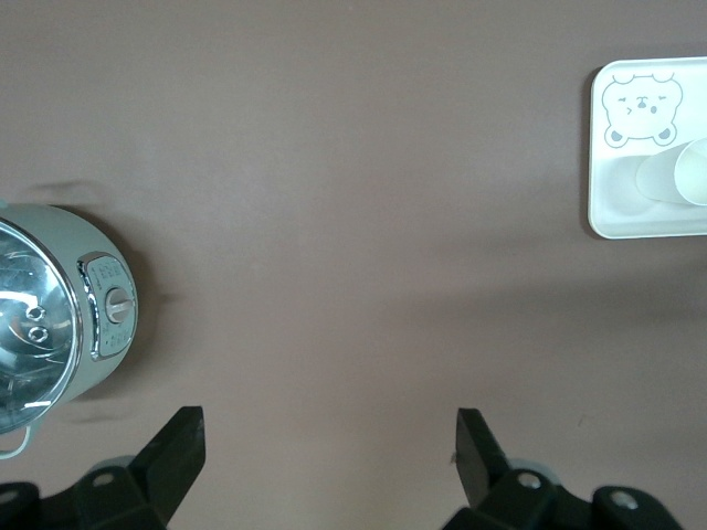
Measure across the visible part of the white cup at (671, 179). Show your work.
Real span ≈ 6.3 cm
Edges: (671, 148), (671, 202)
Span in the image = 202 − 148 = 54 px
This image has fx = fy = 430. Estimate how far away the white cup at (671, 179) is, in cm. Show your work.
Depth = focal length × real span ÷ span in the image = 430 × 6.3 ÷ 54 = 50.2 cm
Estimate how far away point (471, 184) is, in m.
0.554
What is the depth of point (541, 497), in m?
0.101
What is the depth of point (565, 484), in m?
0.610
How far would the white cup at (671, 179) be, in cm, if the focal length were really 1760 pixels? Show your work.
Depth = focal length × real span ÷ span in the image = 1760 × 6.3 ÷ 54 = 205.3 cm
